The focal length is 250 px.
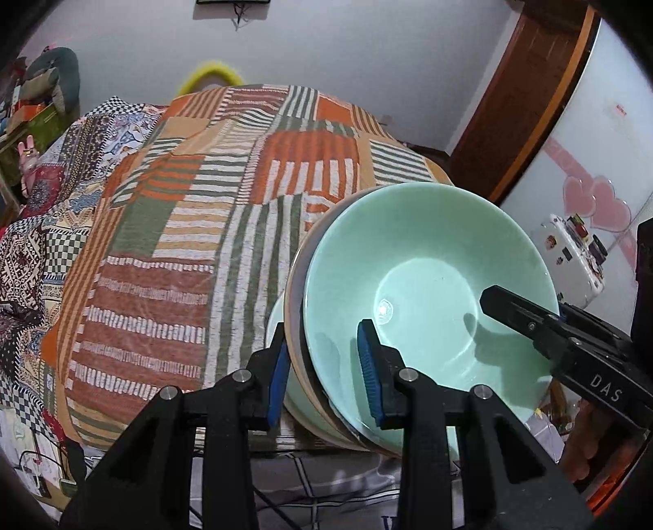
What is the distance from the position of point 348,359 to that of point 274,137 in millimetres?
438

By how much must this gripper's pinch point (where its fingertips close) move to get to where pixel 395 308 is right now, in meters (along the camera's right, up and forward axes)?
(0.041, 0.008, 0.014)

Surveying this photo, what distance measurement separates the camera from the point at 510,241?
128 millimetres

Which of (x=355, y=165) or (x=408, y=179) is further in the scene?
(x=408, y=179)

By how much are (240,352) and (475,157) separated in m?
2.36

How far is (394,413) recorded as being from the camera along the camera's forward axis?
64 millimetres

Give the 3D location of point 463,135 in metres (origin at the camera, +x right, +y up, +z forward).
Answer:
(1.274, 1.200, 1.870)

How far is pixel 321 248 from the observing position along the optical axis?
108 mm

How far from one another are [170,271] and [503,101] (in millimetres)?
2414

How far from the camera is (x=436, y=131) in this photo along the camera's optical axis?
1.94 m

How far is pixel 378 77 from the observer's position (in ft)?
4.50

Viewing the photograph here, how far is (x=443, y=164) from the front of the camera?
6.896ft

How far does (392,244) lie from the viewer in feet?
0.47

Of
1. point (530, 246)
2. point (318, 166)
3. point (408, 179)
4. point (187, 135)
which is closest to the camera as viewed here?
point (530, 246)

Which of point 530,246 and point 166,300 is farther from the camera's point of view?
point 166,300

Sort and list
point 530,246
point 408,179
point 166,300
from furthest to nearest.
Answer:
1. point 408,179
2. point 166,300
3. point 530,246

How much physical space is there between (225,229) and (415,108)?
203.1cm

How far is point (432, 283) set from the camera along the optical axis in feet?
0.50

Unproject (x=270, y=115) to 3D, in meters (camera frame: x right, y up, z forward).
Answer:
(-0.150, 0.388, 0.564)

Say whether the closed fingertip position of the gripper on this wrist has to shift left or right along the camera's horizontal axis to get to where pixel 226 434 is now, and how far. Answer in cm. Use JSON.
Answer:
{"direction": "left", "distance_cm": 2.6}

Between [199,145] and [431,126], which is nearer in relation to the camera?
[199,145]

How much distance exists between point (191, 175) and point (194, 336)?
0.834 feet

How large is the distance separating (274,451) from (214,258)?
0.683 feet

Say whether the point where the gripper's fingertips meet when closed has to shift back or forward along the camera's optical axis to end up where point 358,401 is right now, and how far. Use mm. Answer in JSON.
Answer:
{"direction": "back", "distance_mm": 31}

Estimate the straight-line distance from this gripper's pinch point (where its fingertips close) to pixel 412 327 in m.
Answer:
0.05

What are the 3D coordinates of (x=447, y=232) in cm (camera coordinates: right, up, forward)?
(7.7, 2.0, 14.7)

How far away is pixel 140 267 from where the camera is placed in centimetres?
23.2
